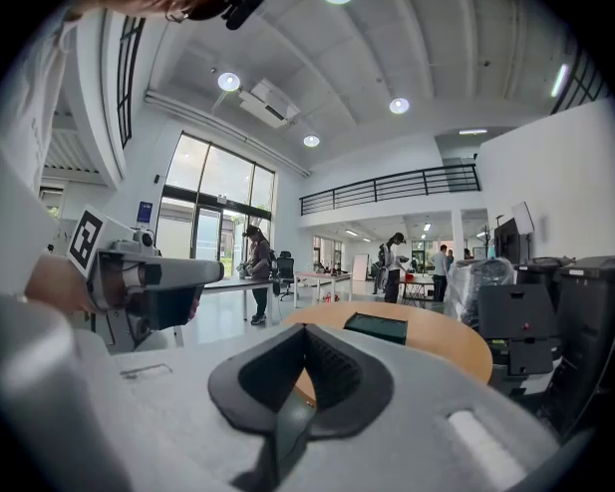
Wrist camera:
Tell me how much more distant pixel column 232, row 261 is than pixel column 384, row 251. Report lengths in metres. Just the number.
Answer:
1.50
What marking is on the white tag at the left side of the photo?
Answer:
A black and white square fiducial pattern
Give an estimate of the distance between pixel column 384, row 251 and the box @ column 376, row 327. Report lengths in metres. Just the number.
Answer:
2.57
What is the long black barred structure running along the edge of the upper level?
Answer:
A balcony railing
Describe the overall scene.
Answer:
This is a fisheye view of a bright, high-ceilinged indoor workspace with white walls, tall windows and an upper level. A dark gripper is in the foreground in front of a round wooden table, with another gripper-like device held at the left. Several people are standing near tables in the background, and black cases are stacked on the right.
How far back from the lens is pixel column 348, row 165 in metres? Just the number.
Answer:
4.87
